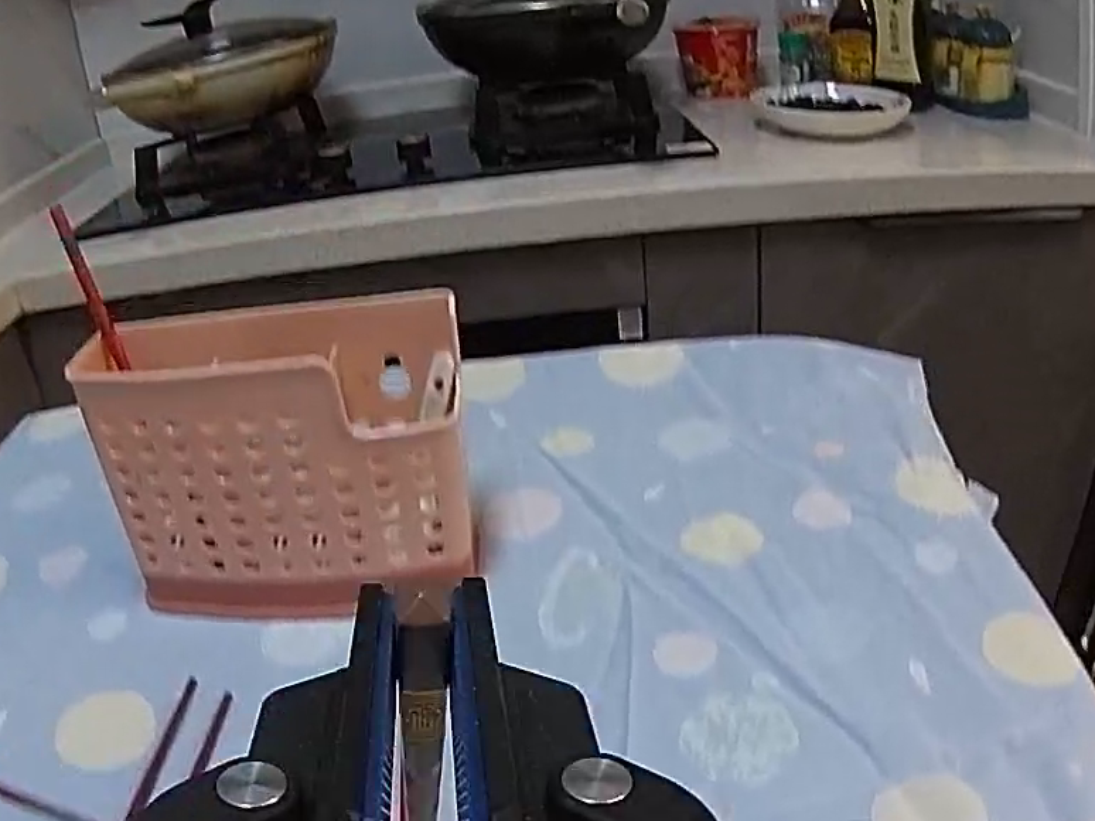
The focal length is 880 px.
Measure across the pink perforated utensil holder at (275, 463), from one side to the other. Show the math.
Real size ≈ 16.0 cm
Edge pixels: (257, 308), (289, 618)
Size in pixels = √((289 − 257)² + (618 − 308)²) = 312 px
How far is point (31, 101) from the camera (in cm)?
118.4
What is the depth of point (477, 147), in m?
1.016
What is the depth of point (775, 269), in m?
0.836
